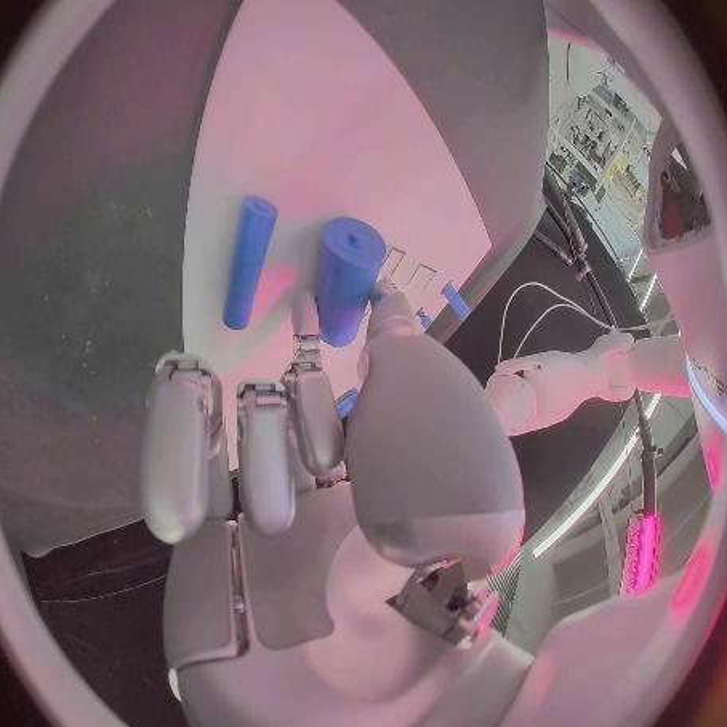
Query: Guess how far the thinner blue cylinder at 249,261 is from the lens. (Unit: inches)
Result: 3.0 inches
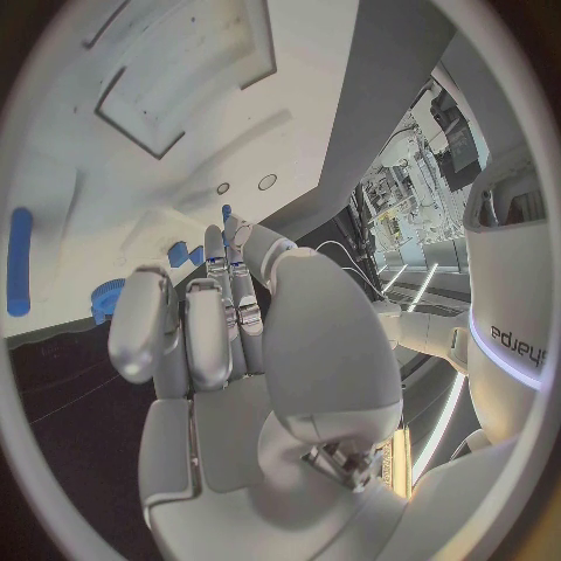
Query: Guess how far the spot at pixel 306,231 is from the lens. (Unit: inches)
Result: 24.6 inches
